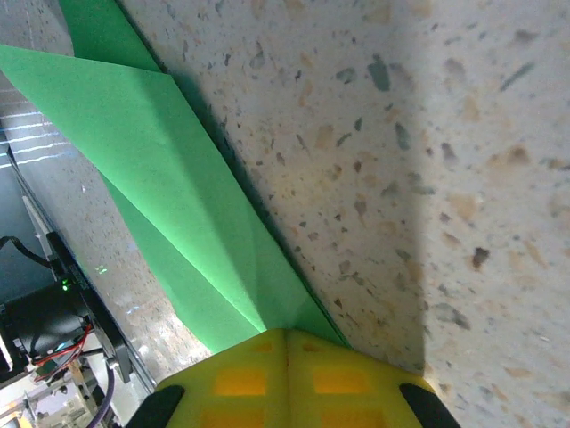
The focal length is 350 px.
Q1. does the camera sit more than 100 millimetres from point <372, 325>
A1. no

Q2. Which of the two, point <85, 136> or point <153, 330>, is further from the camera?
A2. point <153, 330>

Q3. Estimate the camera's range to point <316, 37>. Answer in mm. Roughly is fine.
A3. about 55 millimetres

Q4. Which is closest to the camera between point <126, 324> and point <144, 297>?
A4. point <144, 297>

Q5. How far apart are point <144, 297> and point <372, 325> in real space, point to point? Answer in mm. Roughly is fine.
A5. about 166 millimetres

